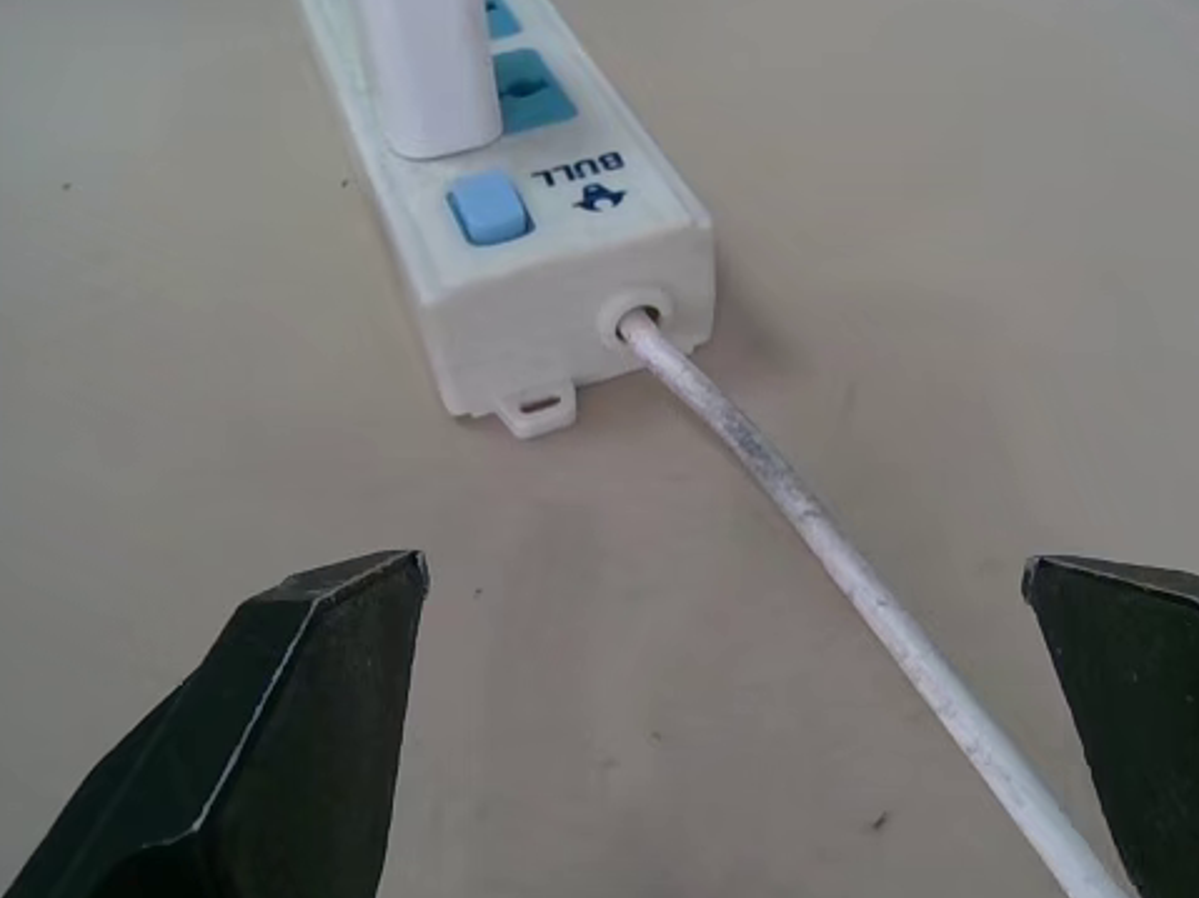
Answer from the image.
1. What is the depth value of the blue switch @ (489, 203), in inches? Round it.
~7 in.
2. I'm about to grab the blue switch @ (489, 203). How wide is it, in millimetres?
~13 mm.
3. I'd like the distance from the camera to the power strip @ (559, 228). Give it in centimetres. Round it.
~19 cm.
